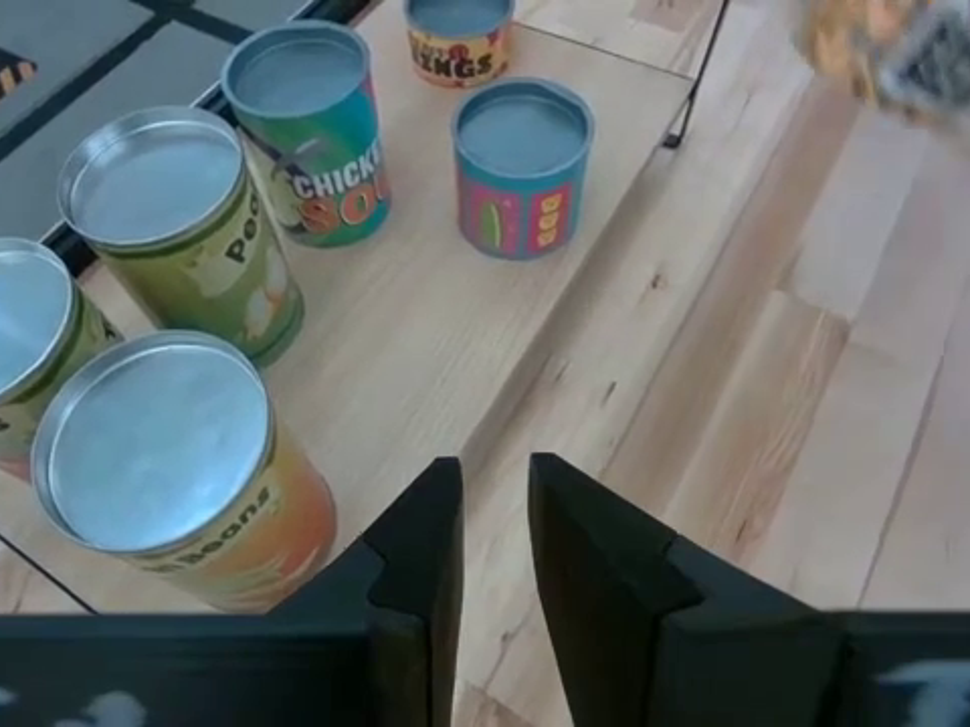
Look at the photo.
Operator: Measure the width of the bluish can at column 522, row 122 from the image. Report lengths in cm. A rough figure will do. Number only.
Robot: 6
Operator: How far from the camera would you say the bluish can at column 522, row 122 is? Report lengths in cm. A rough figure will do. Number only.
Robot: 30
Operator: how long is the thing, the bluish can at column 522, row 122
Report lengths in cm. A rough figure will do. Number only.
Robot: 8
